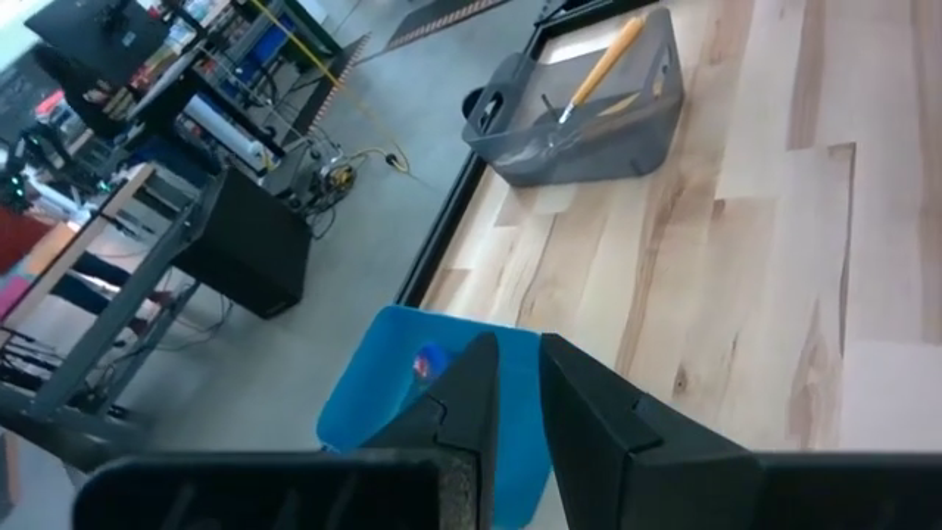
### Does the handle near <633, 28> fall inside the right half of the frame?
yes

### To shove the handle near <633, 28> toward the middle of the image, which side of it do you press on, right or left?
right

